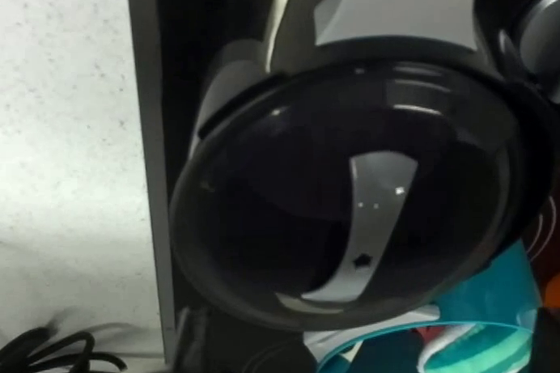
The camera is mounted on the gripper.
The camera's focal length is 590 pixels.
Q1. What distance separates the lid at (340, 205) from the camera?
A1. approx. 16.7 cm

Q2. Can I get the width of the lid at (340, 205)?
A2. approx. 9.7 cm

